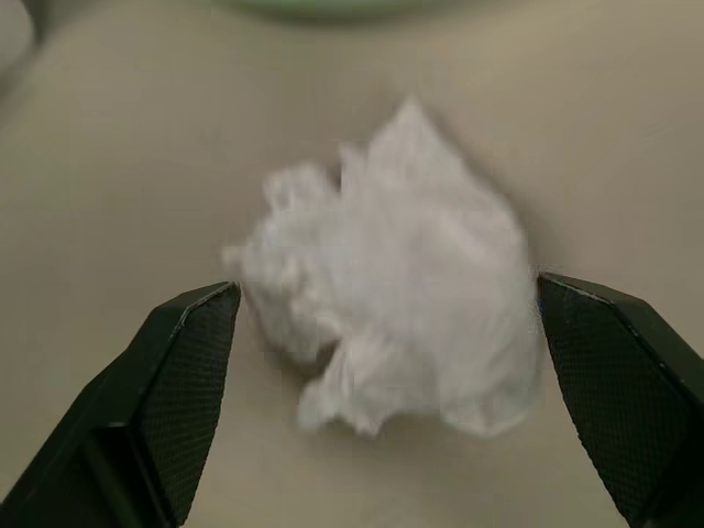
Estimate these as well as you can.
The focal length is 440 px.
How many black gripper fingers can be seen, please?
Two black gripper fingers can be seen.
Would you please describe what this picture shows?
A crumpled white item, which looks like a tissue, lies on a plain beige-grey surface between two black gripper jaws, with part of a pale green object at the top edge.
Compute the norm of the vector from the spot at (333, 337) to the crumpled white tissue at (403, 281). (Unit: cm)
About 2.1 cm
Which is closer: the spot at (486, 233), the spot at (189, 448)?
The spot at (189, 448)
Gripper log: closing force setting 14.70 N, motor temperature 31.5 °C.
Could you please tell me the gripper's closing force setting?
The gripper's closing force setting is 14.70 N.
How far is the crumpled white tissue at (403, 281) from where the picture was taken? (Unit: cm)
About 9.9 cm
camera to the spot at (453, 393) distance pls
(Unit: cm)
About 9.3 cm
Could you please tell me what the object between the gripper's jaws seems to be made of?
It seems to be made of thin, soft paper, like a tissue.
